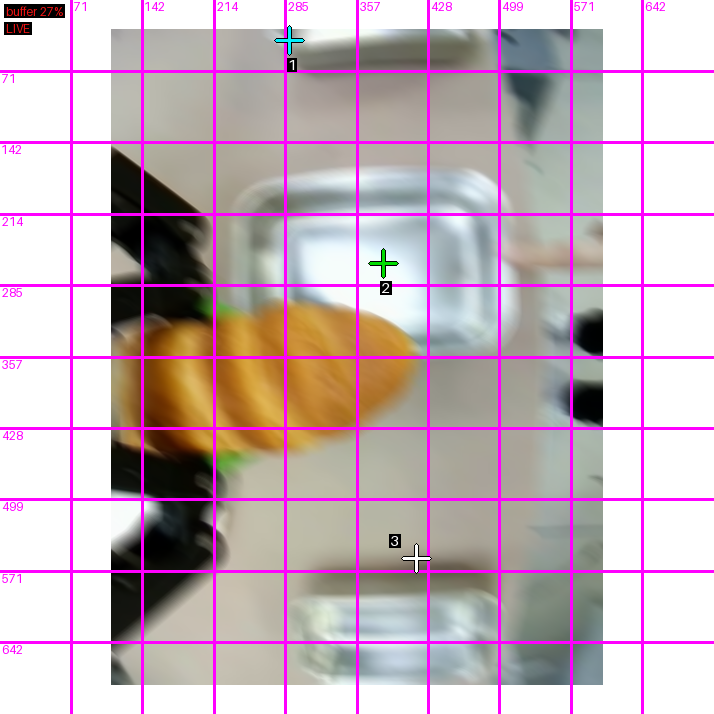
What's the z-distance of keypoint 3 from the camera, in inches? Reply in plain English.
Close to 12.3 inches.
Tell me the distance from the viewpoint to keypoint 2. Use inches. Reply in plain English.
Its depth is about 11.5 inches.
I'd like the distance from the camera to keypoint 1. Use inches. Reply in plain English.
It's about 9.2 inches away.
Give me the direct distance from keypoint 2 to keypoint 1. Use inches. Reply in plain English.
About 8.6 inches.
